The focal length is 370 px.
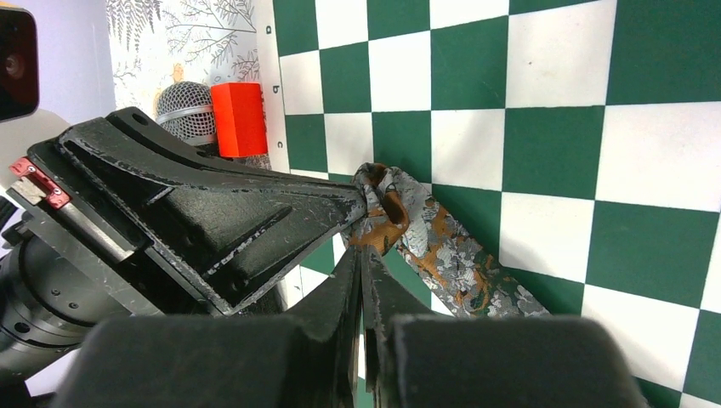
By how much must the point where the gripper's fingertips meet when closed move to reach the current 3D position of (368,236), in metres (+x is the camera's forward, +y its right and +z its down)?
(0.023, 0.003, -0.005)

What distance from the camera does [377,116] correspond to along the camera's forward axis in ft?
0.670

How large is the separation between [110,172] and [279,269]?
8.0cm

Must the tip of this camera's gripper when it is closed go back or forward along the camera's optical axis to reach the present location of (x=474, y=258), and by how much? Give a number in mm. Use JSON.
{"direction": "forward", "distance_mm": 25}

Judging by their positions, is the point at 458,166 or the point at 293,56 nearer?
the point at 458,166

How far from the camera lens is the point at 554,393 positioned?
29 millimetres

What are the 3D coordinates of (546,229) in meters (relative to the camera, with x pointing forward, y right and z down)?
(0.162, 0.081, 0.009)

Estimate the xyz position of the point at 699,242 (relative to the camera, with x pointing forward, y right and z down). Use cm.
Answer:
(13.0, 12.0, 1.2)

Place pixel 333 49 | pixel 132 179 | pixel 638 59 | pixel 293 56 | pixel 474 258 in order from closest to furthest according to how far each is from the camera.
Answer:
pixel 638 59
pixel 132 179
pixel 474 258
pixel 333 49
pixel 293 56

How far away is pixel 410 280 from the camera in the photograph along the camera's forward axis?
0.712 ft

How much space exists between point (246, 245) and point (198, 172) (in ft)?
0.123

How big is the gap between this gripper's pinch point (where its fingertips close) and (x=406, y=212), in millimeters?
44

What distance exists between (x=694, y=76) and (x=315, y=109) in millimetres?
179

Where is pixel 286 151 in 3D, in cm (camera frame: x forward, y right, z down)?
(25.7, -5.4, -3.9)

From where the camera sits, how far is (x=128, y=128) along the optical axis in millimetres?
161

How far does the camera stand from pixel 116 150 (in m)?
0.142

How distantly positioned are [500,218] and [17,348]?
230 mm

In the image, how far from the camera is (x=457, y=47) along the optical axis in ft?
0.549

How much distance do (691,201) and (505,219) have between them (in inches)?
2.62

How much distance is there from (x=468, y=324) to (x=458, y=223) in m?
0.154

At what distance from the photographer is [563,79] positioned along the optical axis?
0.144 m

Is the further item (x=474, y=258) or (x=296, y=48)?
(x=296, y=48)

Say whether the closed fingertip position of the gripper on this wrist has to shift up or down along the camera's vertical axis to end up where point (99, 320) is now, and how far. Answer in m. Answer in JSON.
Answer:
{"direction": "down", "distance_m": 0.034}

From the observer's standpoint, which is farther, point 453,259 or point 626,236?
point 453,259

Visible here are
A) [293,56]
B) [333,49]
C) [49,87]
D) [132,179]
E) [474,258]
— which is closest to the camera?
[132,179]

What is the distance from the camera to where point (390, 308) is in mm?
83

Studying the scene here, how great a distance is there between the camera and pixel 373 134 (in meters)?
0.208
